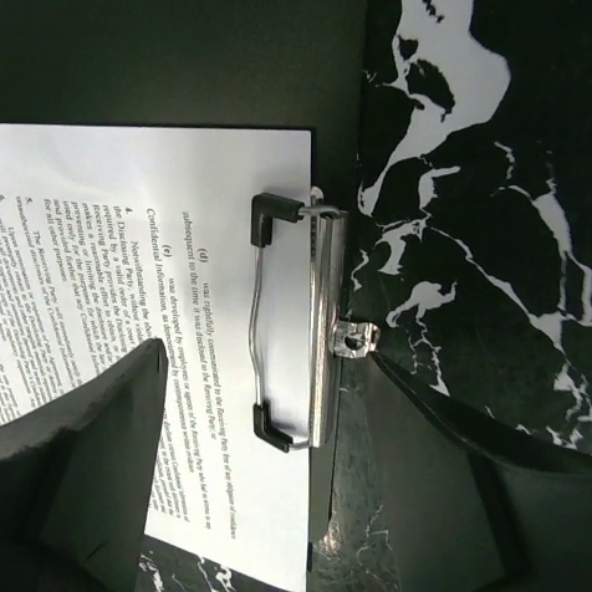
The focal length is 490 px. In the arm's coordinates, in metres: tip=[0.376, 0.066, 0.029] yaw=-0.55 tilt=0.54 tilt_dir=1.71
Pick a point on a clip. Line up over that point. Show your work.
Clip: pixel (325, 321)
Where the gripper would land: (282, 330)
Offset right in the picture ~ 0.015 m
Offset up in the picture ~ 0.007 m
Picture right, in the arm's axes = (cos(yaw), sin(yaw)) = (cos(-0.55), sin(-0.55)) = (0.853, -0.523)
Picture up, in the arm's axes = (-sin(yaw), cos(yaw)) = (0.523, 0.853)
Move = offset right * picture right + offset up * picture up = 0.015 * (0.853, -0.523) + 0.007 * (0.523, 0.853) = (0.016, -0.002) m
Target = tip + move = (0.376, 0.066) + (0.016, -0.002) = (0.392, 0.064) m
Distance to move = sqrt(0.016**2 + (-0.002)**2) = 0.016 m
Lined up before moving (within 0.02 m)? 0.016 < 0.02, so yes
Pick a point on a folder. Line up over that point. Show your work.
Folder: pixel (112, 57)
Where the gripper would land: (282, 330)
Offset right in the picture ~ -0.052 m
Offset up in the picture ~ 0.084 m
Picture right, in the arm's axes = (cos(yaw), sin(yaw)) = (cos(-0.55), sin(-0.55)) = (0.853, -0.523)
Picture up, in the arm's axes = (-sin(yaw), cos(yaw)) = (0.523, 0.853)
Move = offset right * picture right + offset up * picture up = -0.052 * (0.853, -0.523) + 0.084 * (0.523, 0.853) = (0.000, 0.099) m
Target = tip + move = (0.376, 0.066) + (0.000, 0.099) = (0.376, 0.165) m
Distance to move = sqrt(0.000**2 + 0.099**2) = 0.099 m
Lined up before moving (within 0.02 m)? 0.099 >= 0.02, so no
